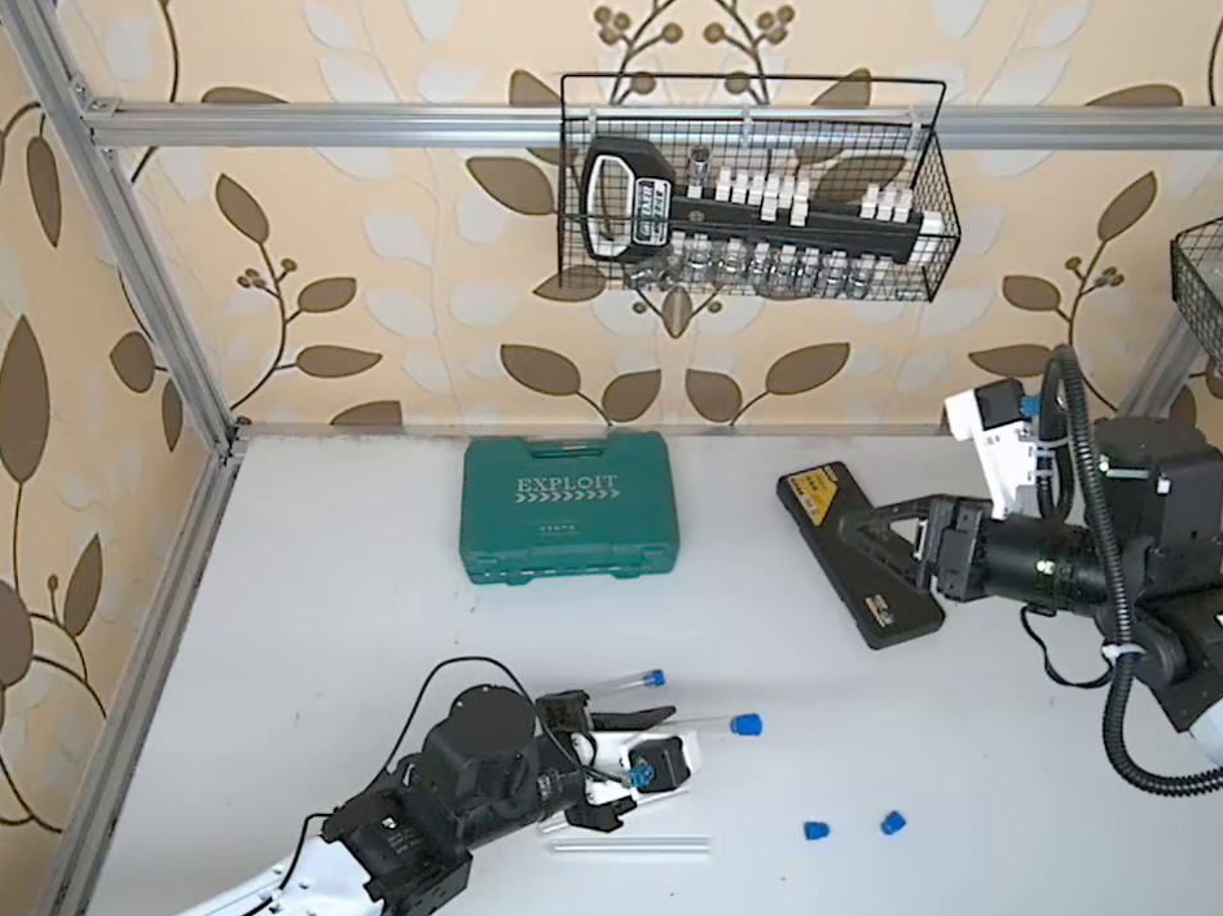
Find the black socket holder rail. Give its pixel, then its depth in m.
(630, 208), 0.863 m
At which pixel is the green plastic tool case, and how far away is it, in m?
(537, 505), 1.089 m
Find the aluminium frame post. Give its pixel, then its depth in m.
(135, 214), 1.020 m
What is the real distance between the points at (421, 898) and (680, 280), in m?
0.587
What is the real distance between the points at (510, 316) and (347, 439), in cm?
27.8
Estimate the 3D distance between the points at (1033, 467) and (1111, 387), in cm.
70.2
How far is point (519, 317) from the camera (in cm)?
113.3
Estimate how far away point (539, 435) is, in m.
1.226
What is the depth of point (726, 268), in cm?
90.3
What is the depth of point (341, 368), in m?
1.195
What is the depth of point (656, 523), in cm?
108.5
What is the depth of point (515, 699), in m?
0.624
